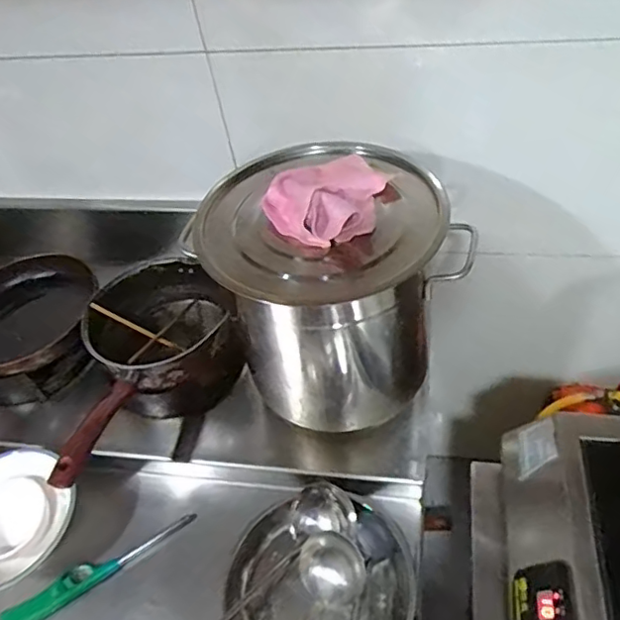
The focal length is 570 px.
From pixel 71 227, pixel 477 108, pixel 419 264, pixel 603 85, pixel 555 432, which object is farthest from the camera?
pixel 71 227

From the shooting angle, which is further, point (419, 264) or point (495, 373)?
point (495, 373)

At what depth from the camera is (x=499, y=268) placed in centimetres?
110.7

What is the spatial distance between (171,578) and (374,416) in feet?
1.181

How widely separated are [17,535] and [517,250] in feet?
3.094

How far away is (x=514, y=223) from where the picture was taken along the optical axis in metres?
1.033

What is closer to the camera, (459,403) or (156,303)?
(156,303)

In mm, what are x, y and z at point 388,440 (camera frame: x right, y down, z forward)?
(128, 210, 938)

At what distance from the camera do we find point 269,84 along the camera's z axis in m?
0.933

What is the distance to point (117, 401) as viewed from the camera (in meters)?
0.816

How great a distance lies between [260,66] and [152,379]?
20.62 inches

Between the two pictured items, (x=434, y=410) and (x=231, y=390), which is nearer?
(x=231, y=390)

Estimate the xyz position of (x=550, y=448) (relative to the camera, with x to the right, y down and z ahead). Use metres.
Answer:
(0.293, 0.168, 0.697)

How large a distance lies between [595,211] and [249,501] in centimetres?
76.1

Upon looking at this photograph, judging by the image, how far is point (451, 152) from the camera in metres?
1.011

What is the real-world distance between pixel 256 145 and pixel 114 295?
1.154 ft

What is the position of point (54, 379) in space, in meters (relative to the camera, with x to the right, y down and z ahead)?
(-0.429, 0.116, 0.994)

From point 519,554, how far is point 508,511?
0.049 m

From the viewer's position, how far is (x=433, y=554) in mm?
1349

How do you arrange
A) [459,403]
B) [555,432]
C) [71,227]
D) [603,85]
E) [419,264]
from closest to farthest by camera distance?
[419,264]
[555,432]
[603,85]
[71,227]
[459,403]

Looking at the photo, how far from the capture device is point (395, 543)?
2.635ft

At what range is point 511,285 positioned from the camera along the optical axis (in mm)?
1135

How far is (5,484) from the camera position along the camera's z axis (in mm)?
854
